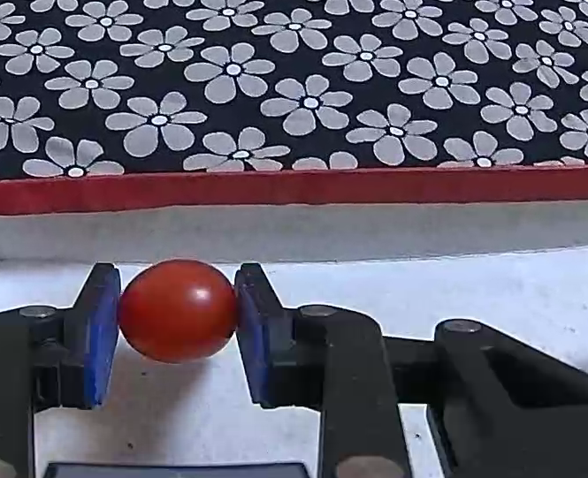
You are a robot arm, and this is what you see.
Question: The spot at 16,437 vs the spot at 111,148, which is nearer the lens?
Answer: Comparing the spot at 16,437 with the spot at 111,148, the nearer to the camera is the spot at 16,437.

Question: Find the distance between the spot at 205,108 and the camera. (Unit: centimetres) Roughly is fine.
Answer: In this image, the depth of the spot at 205,108 is roughly 27 cm.

Question: Camera-to-spot at 11,188 range? (Unit: centimetres) Roughly is fine.
Answer: The scene depth at the spot at 11,188 is 17 cm.

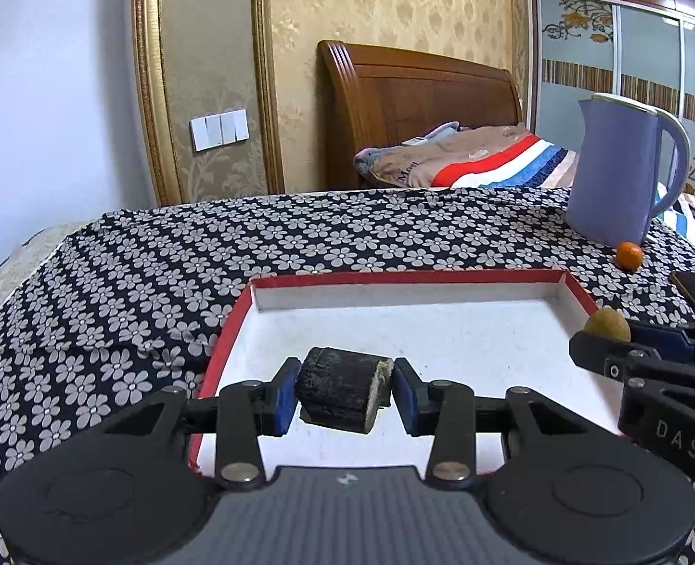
Question: The spot at 89,260 vs the spot at 335,50, which is nearer the lens?
Answer: Comparing the spot at 89,260 with the spot at 335,50, the nearer to the camera is the spot at 89,260.

Question: Find the distance between the spot at 240,455 and the camera. (Unit: centimetres) Roughly is fine.
Answer: In this image, the depth of the spot at 240,455 is roughly 6 cm.

Question: Camera-to-spot at 132,196 range? (Unit: centimetres) Roughly is fine.
Answer: The scene depth at the spot at 132,196 is 86 cm.

